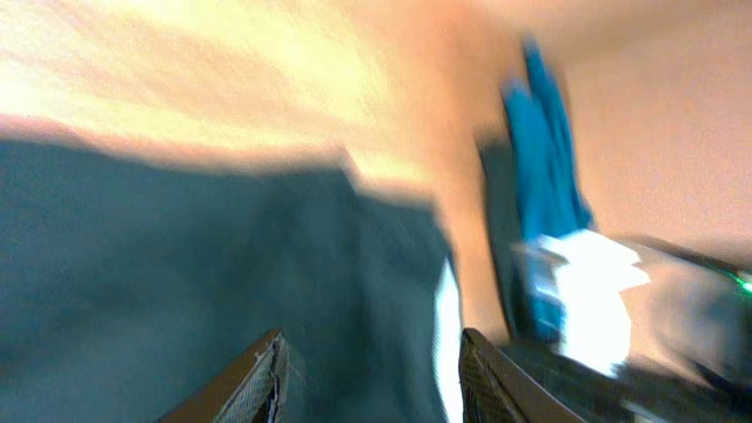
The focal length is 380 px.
| the black garment at (166, 262) sideways correction | 0.122 m left |
| the black garment at (166, 262) z distance from camera | 0.221 m |
